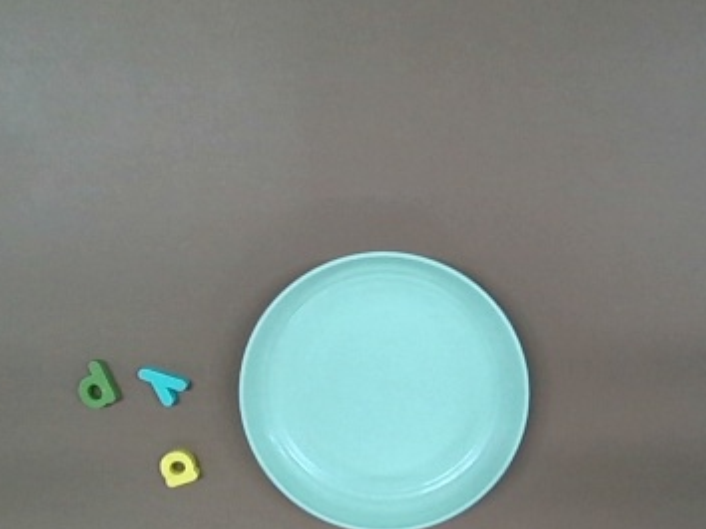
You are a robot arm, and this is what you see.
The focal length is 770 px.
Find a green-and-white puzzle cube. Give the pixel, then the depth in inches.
No green-and-white puzzle cube in view, so I can't say.
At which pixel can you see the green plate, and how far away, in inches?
[383, 390], 21.4 inches
